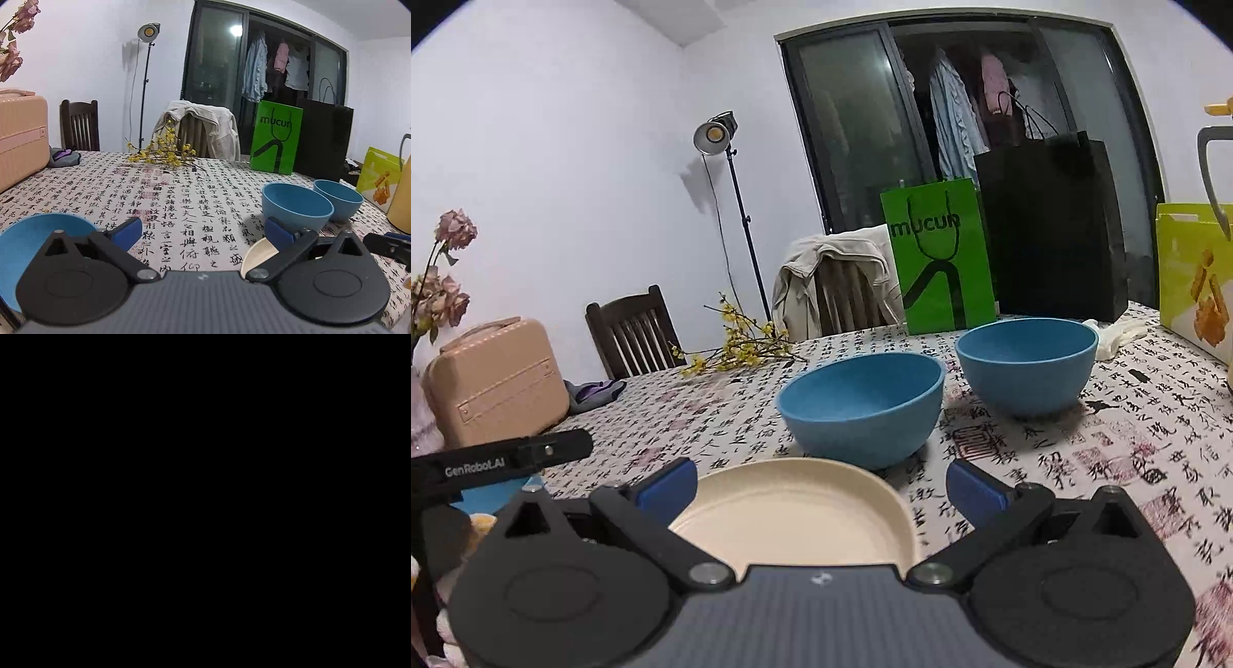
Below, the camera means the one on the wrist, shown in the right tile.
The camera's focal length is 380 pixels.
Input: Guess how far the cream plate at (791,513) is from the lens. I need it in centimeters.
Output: about 26.4 cm
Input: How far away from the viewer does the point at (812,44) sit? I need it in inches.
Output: about 68.8 in
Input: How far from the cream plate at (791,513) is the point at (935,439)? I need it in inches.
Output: about 6.5 in
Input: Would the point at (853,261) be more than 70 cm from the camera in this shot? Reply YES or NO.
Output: YES
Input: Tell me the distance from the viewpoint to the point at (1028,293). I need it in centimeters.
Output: about 66.2 cm
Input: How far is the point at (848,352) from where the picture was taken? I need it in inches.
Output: about 27.8 in
